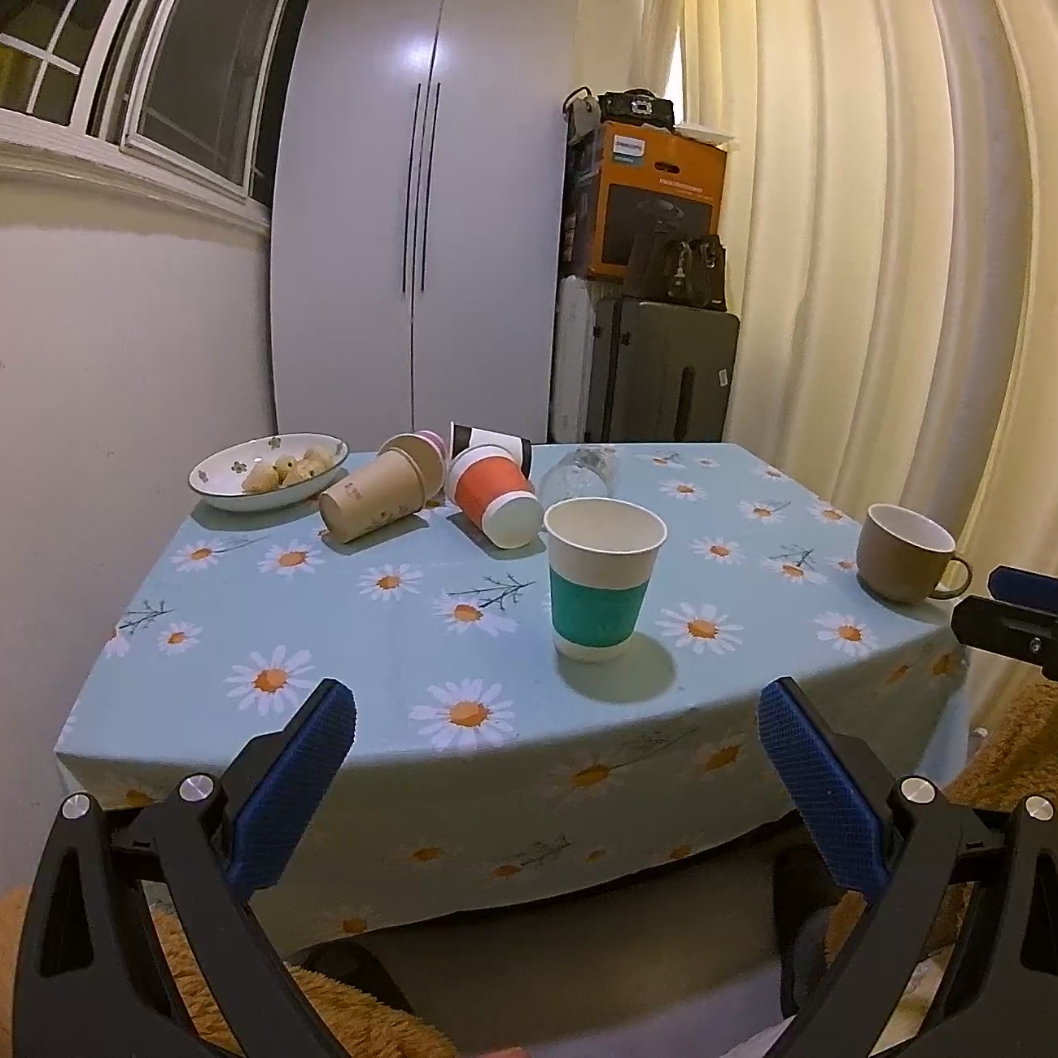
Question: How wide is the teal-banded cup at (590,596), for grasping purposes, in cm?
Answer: Around 5.9 cm across.

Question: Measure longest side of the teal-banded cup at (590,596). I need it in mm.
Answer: It's about 106 mm long.

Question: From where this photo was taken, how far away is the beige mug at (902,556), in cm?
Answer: I'd estimate 37.4 cm.

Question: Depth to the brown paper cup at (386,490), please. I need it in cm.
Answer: Depth: 44.1 cm.

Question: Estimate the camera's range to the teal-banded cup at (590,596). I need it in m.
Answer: It's roughly 0.295 m from the lens.

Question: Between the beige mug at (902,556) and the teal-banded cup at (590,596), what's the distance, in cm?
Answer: The distance is about 30.1 cm.

